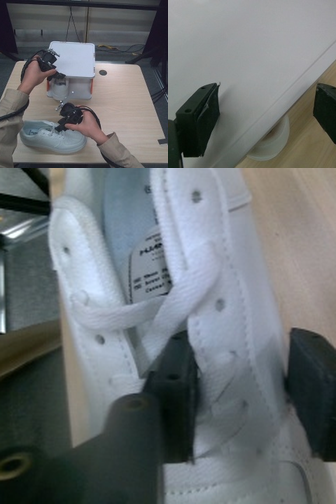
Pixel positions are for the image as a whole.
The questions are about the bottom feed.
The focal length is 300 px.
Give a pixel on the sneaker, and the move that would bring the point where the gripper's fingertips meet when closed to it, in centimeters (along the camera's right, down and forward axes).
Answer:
(221,294), offset (-0.8, -2.3, -0.7)

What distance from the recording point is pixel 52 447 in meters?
0.298

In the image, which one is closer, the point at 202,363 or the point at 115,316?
the point at 202,363

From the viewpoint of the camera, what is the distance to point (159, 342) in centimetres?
11.4

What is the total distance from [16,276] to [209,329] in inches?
50.20

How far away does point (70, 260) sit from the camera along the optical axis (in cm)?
11.4

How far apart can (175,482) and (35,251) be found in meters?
1.270

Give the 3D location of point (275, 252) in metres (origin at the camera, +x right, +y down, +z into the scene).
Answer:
(0.066, -0.052, 0.181)

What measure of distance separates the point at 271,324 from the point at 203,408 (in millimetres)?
37

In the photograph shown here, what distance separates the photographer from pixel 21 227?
1.287 meters

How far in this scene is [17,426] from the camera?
313 millimetres

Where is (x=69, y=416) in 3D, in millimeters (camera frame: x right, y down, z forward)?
(-61, 51, 204)

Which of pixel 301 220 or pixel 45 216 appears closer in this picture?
pixel 301 220

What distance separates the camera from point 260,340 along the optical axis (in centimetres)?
10.5

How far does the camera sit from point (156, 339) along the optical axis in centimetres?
11.6

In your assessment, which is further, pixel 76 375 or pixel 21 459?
pixel 76 375

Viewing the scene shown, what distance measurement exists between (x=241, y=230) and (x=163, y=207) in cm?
3.2

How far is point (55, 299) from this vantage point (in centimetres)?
111.2
